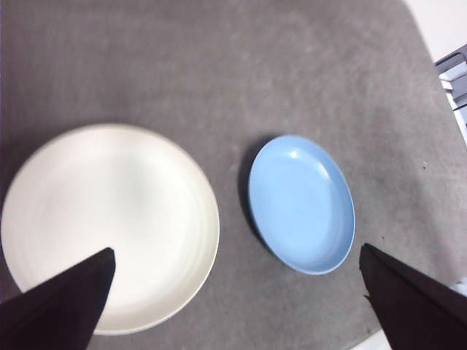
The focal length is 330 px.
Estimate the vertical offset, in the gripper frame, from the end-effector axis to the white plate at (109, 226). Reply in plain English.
Shift 10 cm down.
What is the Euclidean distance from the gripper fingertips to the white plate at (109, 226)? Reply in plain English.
It measures 26 cm.
